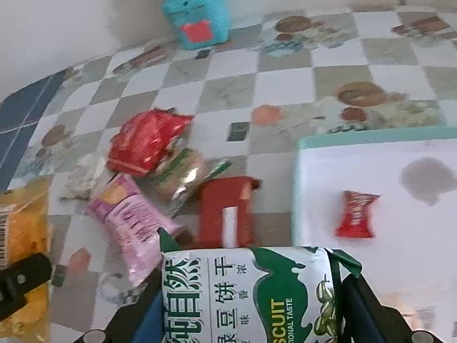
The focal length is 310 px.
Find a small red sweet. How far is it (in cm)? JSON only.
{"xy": [357, 214], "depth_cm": 21.8}
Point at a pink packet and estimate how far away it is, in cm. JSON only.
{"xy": [131, 224], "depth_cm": 23.9}
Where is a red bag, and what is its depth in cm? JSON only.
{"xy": [148, 141], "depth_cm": 28.5}
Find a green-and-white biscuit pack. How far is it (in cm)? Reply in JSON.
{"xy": [249, 305], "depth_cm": 9.5}
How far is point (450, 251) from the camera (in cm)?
20.0
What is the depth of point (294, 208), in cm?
21.8
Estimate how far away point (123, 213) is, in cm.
24.5
